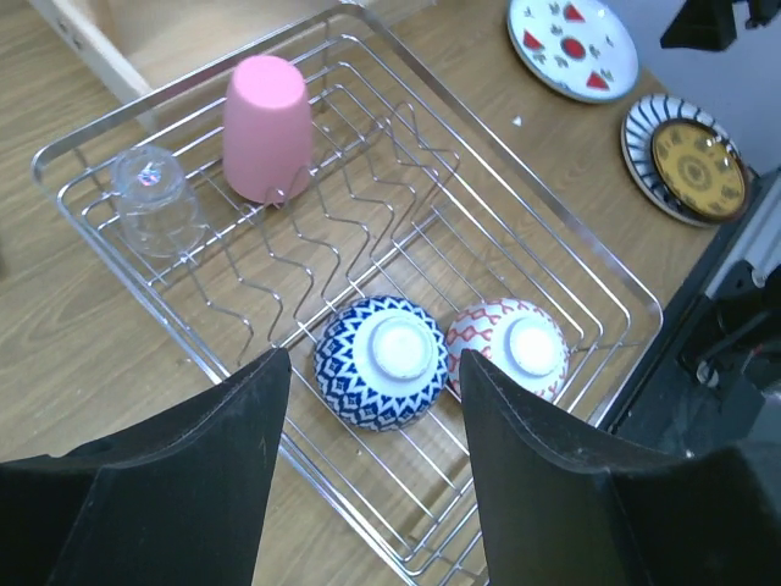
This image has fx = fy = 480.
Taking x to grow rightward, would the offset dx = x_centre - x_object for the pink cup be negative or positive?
Positive.
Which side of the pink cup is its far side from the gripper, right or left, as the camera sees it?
Left.
